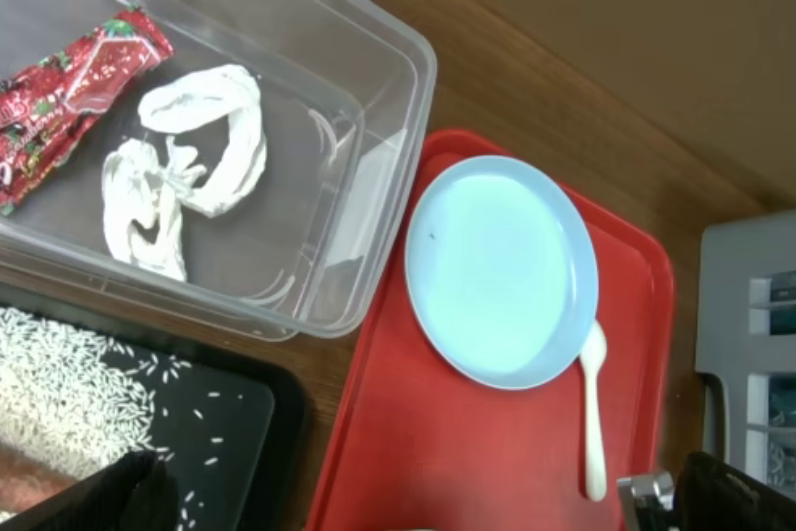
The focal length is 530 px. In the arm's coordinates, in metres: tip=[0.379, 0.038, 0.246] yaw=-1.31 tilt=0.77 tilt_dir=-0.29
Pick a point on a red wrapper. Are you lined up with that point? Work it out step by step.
Red wrapper: at (5, 136)
Where the gripper would land if it went straight down: (231, 413)
Offset right in the picture ~ -0.126 m
Offset up in the picture ~ 0.144 m
Picture right, in the arm's axes = (cos(yaw), sin(yaw)) = (cos(-1.31), sin(-1.31)) = (0.258, -0.966)
Picture up, in the arm's axes = (-sin(yaw), cos(yaw)) = (0.966, 0.258)
Move = offset right * picture right + offset up * picture up = -0.126 * (0.258, -0.966) + 0.144 * (0.966, 0.258) = (0.107, 0.159) m
Target = tip + move = (0.379, 0.038) + (0.107, 0.159) = (0.486, 0.197) m
Distance to move = sqrt(0.107**2 + 0.159**2) = 0.192 m
Lined up (within 0.02 m)? 0.192 >= 0.02, so no
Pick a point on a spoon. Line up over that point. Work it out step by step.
Spoon: at (594, 348)
Where the gripper would land if it went straight down: (231, 413)
Offset right in the picture ~ 0.297 m
Offset up in the picture ~ 0.051 m
Picture right, in the arm's axes = (cos(yaw), sin(yaw)) = (cos(-1.31), sin(-1.31)) = (0.258, -0.966)
Picture up, in the arm's axes = (-sin(yaw), cos(yaw)) = (0.966, 0.258)
Move = offset right * picture right + offset up * picture up = 0.297 * (0.258, -0.966) + 0.051 * (0.966, 0.258) = (0.126, -0.274) m
Target = tip + move = (0.379, 0.038) + (0.126, -0.274) = (0.505, -0.236) m
Distance to move = sqrt(0.126**2 + (-0.274)**2) = 0.302 m
Lined up before the move (within 0.02 m)? 0.302 >= 0.02, so no
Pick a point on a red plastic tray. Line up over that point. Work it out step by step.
Red plastic tray: at (453, 454)
Where the gripper would land if it went straight down: (231, 413)
Offset right in the picture ~ 0.158 m
Offset up in the picture ~ -0.031 m
Picture right, in the arm's axes = (cos(yaw), sin(yaw)) = (cos(-1.31), sin(-1.31)) = (0.258, -0.966)
Picture up, in the arm's axes = (-sin(yaw), cos(yaw)) = (0.966, 0.258)
Move = offset right * picture right + offset up * picture up = 0.158 * (0.258, -0.966) + (-0.031) * (0.966, 0.258) = (0.011, -0.161) m
Target = tip + move = (0.379, 0.038) + (0.011, -0.161) = (0.390, -0.123) m
Distance to move = sqrt(0.011**2 + (-0.161)**2) = 0.161 m
Lined up before the move (within 0.02 m)? 0.161 >= 0.02, so no
